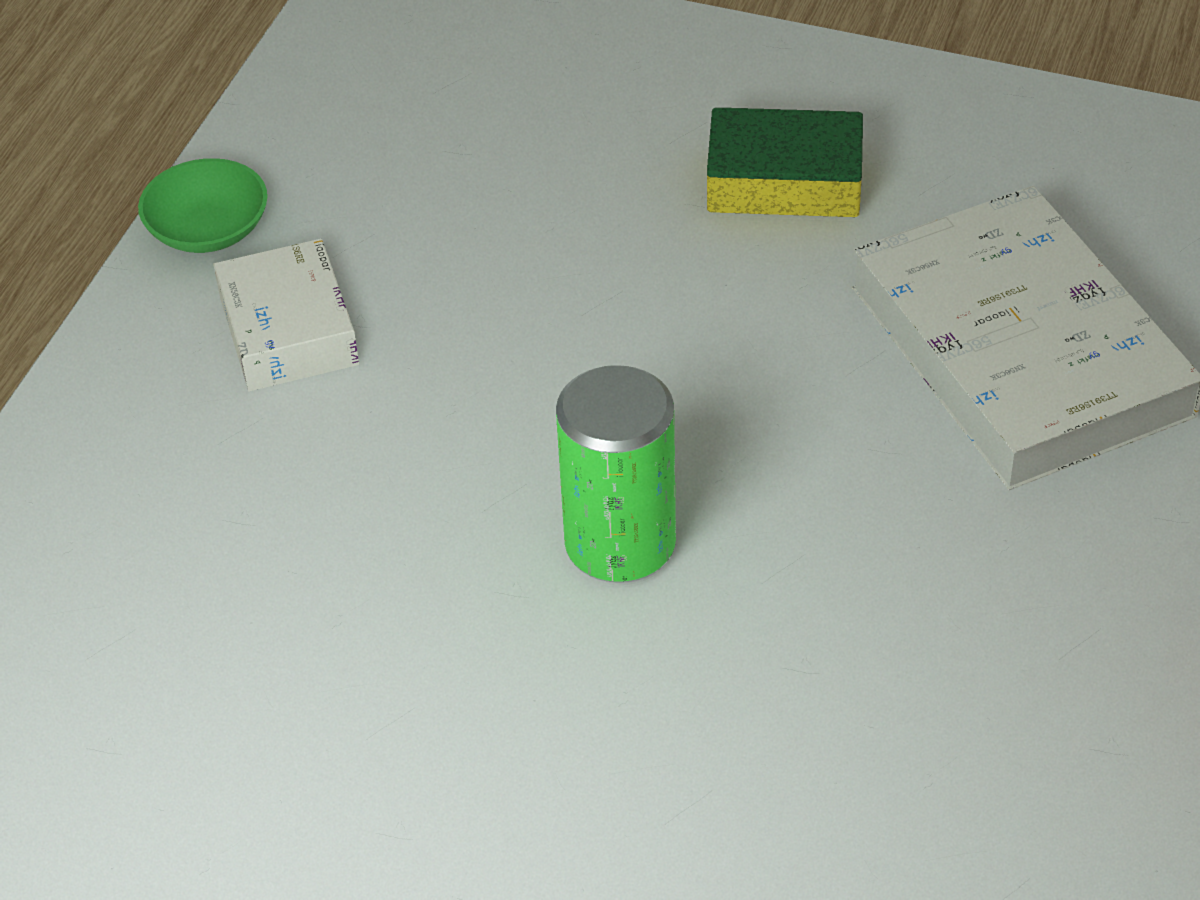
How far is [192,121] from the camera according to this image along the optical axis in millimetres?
2738

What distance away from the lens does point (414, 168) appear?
171.5 cm

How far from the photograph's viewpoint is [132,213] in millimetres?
2641

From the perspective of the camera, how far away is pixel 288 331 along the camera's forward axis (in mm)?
1568

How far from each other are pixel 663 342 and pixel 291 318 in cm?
23.6

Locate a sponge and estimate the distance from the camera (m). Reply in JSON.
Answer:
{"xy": [785, 162], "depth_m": 1.650}

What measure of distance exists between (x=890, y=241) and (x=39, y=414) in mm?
550

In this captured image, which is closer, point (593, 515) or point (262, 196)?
point (593, 515)

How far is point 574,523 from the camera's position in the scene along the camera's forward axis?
4.720 feet

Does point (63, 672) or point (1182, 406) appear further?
point (1182, 406)

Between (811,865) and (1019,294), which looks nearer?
(811,865)

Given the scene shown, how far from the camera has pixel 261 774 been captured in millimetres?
1382

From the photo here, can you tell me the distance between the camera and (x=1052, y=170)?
1.693 metres

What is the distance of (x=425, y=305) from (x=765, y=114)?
0.267 meters

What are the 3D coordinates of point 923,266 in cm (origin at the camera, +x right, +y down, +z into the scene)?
(20.5, -11.6, 158.5)

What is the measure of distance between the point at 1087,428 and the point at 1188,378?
0.238 ft

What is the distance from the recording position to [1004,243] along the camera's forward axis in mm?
1597

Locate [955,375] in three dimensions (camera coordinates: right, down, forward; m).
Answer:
(0.216, -0.045, 1.521)

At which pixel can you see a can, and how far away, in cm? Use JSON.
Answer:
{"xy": [617, 472], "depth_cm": 138.8}
